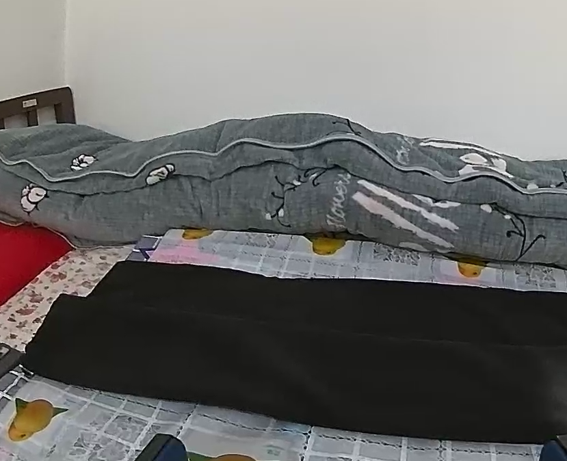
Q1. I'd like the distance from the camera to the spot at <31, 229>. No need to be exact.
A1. 76 cm.

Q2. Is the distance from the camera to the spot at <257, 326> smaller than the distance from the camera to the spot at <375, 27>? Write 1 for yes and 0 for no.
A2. 1

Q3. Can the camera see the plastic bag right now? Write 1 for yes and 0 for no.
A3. 0

